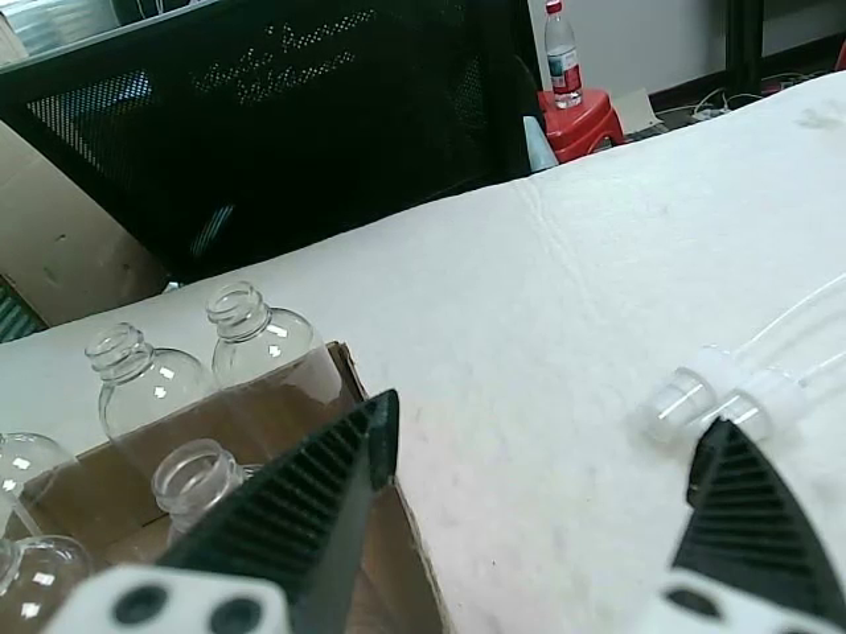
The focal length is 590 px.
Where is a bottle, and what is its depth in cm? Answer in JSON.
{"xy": [271, 355], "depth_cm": 21.9}
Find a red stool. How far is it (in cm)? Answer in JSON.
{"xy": [576, 128], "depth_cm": 153.2}
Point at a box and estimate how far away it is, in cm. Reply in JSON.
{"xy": [394, 597], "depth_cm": 23.5}
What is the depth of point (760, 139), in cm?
42.5
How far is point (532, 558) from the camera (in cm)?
23.9
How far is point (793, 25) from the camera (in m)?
2.06
